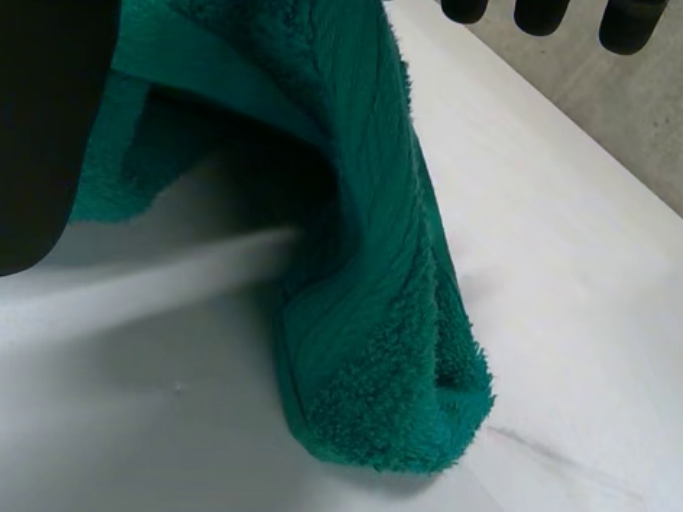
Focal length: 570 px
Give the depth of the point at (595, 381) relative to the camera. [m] 0.279
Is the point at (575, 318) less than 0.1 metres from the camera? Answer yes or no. no
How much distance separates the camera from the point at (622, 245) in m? 0.438
